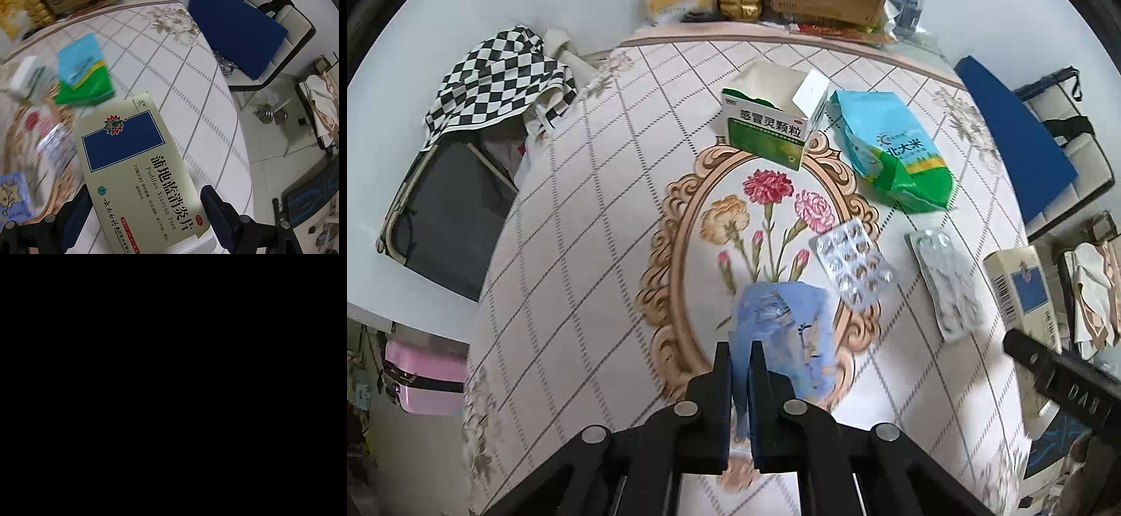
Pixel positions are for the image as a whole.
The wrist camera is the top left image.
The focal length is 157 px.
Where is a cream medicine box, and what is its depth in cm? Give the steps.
Pixel: (133, 175)
Endpoints: (90, 197), (182, 159)
Apparent size = sqrt((182 - 90)^2 + (197 - 159)^2) = 100 px
Real size: about 6.9 cm
Depth = focal length * real size / apparent size = 157 * 6.9 / 100 = 10.8 cm
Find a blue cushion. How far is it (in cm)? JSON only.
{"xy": [234, 33], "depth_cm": 46.8}
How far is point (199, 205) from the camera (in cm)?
9.5
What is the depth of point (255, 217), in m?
0.812
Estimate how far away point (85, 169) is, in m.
0.106
